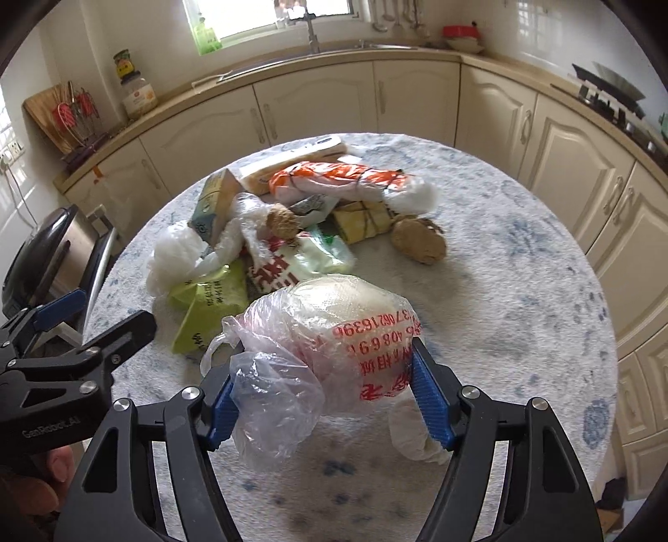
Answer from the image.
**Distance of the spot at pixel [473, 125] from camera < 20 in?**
no

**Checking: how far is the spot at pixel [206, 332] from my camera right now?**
6.9 in

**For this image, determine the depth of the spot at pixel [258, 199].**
8.5 in

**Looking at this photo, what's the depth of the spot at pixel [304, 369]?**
3.5 in

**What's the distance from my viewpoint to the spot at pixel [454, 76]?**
30.5 in

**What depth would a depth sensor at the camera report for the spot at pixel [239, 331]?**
3.9 in

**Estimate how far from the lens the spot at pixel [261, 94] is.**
27.8 in

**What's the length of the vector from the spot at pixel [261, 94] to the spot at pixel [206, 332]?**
33.7 in

